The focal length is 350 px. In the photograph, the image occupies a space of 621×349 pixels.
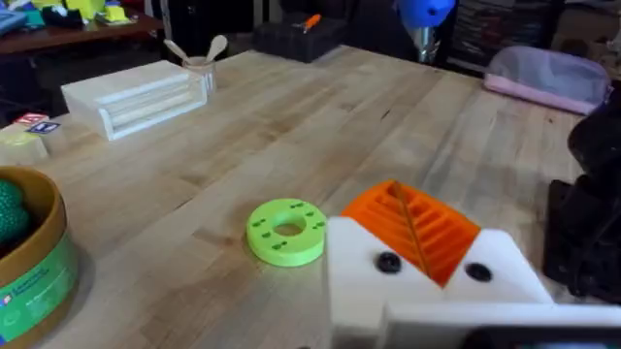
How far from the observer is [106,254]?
1.193 feet

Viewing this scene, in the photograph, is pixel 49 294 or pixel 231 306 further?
pixel 231 306

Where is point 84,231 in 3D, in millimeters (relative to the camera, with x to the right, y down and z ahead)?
(-244, 58, 387)

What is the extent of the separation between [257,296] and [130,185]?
23.9 cm

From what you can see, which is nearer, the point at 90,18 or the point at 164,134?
the point at 164,134

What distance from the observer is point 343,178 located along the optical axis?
0.498 metres

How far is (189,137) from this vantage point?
558mm

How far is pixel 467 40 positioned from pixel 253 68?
1.432 metres

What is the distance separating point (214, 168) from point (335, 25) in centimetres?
63.2

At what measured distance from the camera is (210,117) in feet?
2.011

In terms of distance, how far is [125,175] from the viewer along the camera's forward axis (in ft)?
1.538

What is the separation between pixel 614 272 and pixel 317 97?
530 millimetres

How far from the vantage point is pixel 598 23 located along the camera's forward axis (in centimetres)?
140.3

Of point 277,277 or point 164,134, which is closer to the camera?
point 277,277

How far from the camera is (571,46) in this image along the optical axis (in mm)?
1485

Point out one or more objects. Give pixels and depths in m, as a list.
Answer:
- lime-green disc (284, 231): 0.397 m
- dark pouch (543, 72): 0.757 m
- bucket (35, 271): 0.254 m
- white slatted rack (136, 97): 0.564 m

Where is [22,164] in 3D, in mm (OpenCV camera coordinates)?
(-377, -18, 467)

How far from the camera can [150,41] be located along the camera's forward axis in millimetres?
2374
